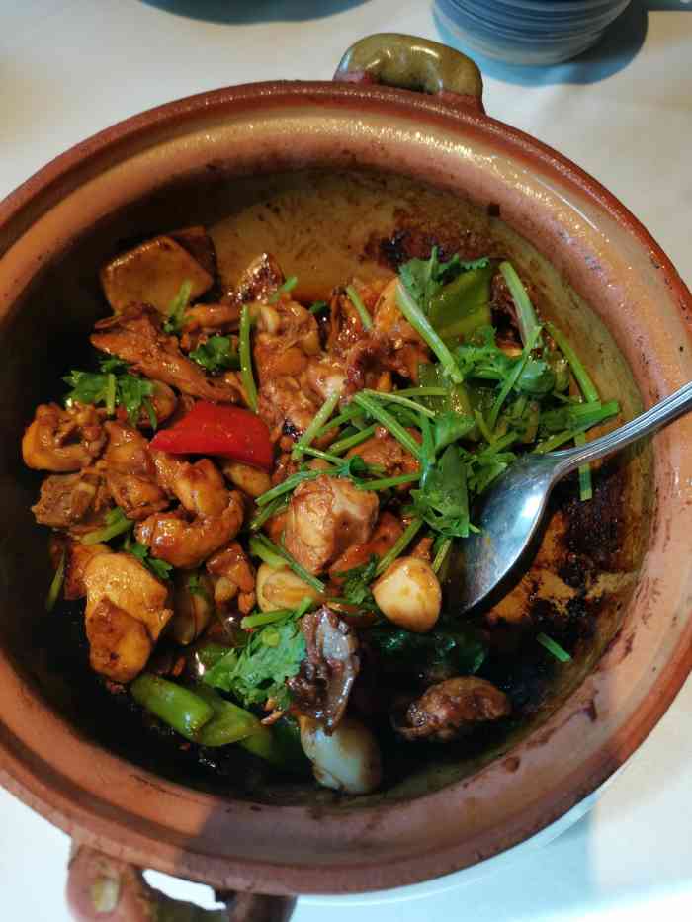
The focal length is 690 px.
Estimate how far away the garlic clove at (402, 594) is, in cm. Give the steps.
Endpoints: (410, 556), (410, 630)
Real size ≈ 2.6 cm
Size in pixels = 630 − 556 = 74 px
Depth = focal length × real size / size in pixels = 690 × 2.6 / 74 = 24.2 cm
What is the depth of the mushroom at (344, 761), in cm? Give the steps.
Endpoints: (303, 752), (378, 752)
Real size ≈ 2.9 cm
Size in pixels = 378 − 303 = 75 px
Depth = focal length × real size / size in pixels = 690 × 2.9 / 75 = 26.7 cm
